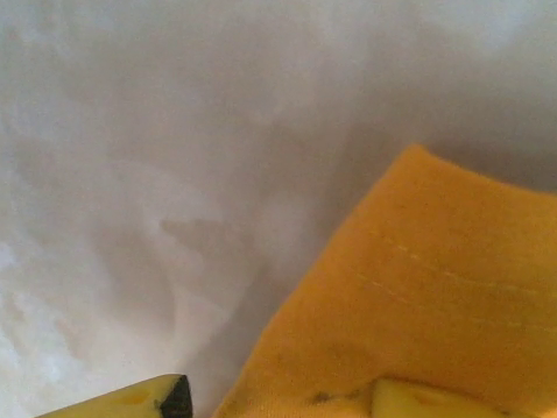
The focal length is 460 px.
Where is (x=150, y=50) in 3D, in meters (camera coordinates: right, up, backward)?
(-0.021, 0.025, -0.074)

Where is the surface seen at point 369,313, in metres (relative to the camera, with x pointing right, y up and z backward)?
(0.016, -0.019, -0.080)

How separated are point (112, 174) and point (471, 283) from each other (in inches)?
2.67

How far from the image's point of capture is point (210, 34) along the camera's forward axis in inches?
2.75

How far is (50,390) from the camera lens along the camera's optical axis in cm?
13.6

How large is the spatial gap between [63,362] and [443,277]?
4.18 inches

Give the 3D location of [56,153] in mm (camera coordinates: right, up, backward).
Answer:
(-44, 11, -91)

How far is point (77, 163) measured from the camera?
91 millimetres

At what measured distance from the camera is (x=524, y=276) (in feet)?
0.228

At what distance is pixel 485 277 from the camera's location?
0.072 m

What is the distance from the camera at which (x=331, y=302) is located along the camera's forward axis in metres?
0.082

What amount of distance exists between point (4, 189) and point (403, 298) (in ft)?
0.289

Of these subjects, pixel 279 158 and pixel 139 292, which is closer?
pixel 279 158

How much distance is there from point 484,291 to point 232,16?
5.8cm

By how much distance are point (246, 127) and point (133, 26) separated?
0.94 inches

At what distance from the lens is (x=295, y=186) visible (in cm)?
7.7

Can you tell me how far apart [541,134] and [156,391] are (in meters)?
0.073

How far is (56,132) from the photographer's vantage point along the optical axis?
89 millimetres

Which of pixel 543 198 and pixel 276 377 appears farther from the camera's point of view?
pixel 276 377

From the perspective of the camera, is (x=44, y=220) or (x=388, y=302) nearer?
(x=388, y=302)

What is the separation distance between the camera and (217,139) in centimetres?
7.8
